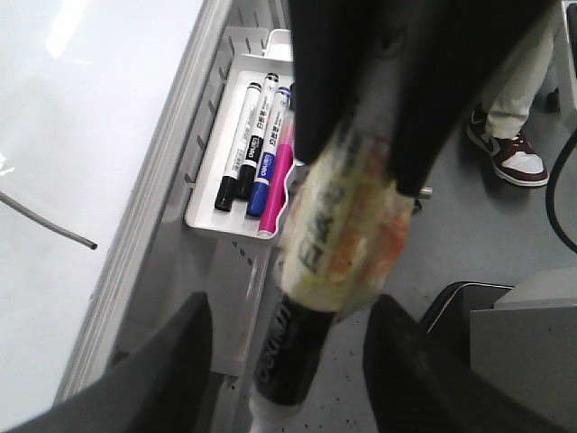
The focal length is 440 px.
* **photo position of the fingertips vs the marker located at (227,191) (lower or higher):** lower
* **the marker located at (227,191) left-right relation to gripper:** left
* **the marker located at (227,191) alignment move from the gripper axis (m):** left by 0.053, down by 0.067
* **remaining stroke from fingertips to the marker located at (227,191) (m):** 0.293
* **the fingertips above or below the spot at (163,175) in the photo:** below
